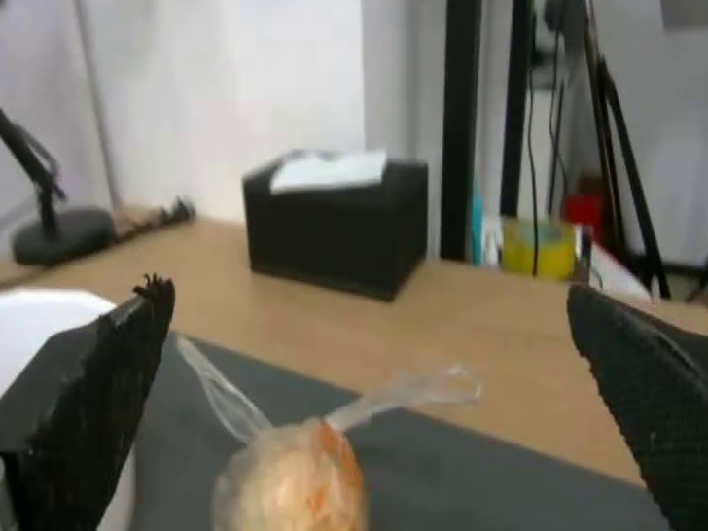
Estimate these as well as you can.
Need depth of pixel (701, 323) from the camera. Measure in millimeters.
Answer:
467
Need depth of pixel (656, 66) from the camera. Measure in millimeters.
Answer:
2254
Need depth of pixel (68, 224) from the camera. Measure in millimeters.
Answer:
714
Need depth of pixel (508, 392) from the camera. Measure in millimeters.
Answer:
394
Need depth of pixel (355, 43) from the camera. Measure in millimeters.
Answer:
604
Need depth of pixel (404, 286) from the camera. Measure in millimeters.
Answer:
556
